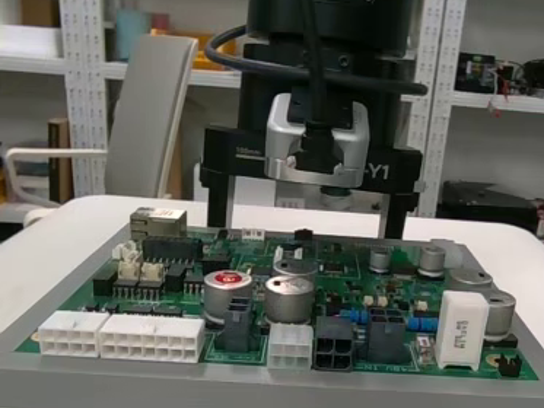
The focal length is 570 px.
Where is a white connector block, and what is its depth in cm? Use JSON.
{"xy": [120, 334], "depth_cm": 18.5}
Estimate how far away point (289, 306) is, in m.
0.21
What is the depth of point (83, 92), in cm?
231.7
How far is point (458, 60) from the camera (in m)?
2.43
